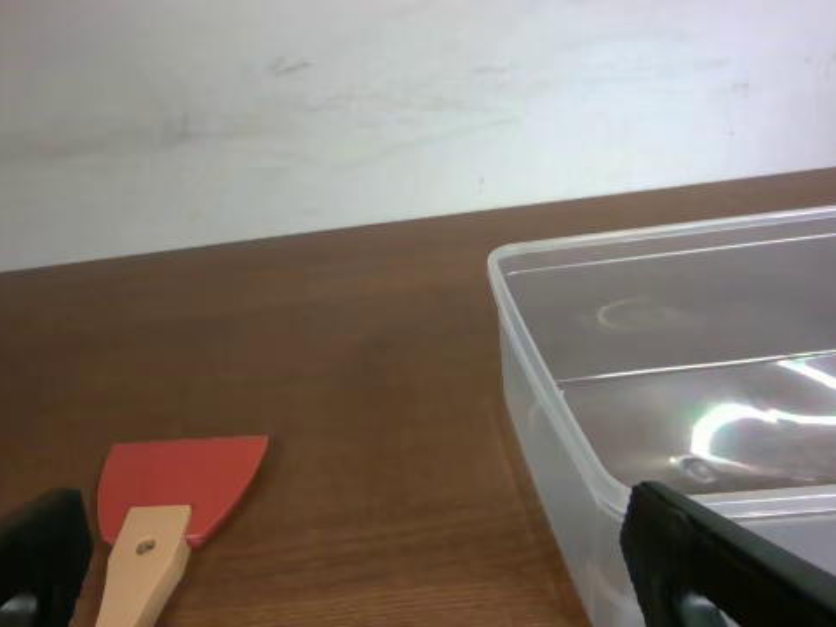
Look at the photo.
Would a person carrying the screwed cream handle over to the container at (709, 338) have to move it toward the right or the left side of the photo? Right
Does 6 centimeters of forward motion undershoot the screwed cream handle, in terms of where the gripper's fingertips end up? Yes
Given the screwed cream handle, is the container at (709, 338) down or up from it in the picture? Up
